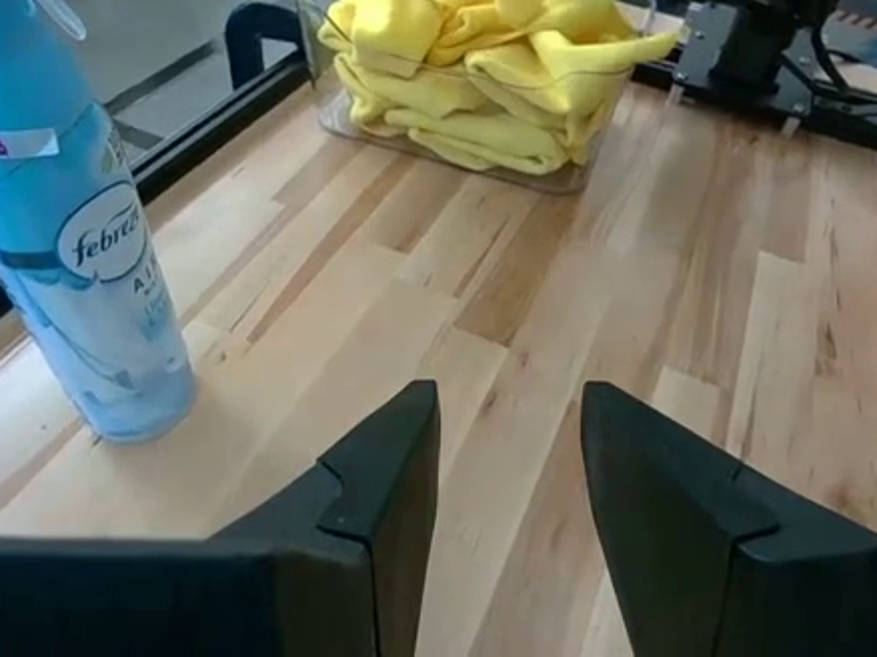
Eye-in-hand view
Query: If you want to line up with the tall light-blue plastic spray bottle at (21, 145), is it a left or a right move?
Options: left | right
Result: left
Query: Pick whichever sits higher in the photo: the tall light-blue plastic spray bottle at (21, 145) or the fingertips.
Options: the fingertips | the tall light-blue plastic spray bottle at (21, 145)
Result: the tall light-blue plastic spray bottle at (21, 145)
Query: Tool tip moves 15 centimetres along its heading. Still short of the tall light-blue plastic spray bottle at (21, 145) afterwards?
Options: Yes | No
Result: No
